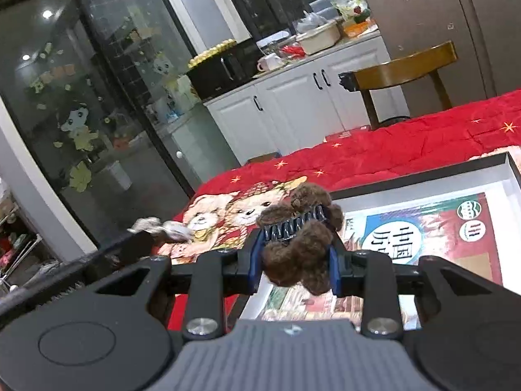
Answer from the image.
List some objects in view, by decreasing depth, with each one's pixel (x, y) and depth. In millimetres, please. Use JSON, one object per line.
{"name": "white cabinet", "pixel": [240, 115], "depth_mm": 2187}
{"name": "white mug", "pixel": [272, 61], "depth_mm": 2019}
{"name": "black microwave oven", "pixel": [235, 66], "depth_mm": 2014}
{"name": "white cabinet", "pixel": [302, 111], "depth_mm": 2014}
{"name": "white cabinet", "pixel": [389, 103], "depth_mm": 1795}
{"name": "wooden chair", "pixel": [403, 71], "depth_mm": 1072}
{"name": "colorful printed book", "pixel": [460, 231], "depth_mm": 302}

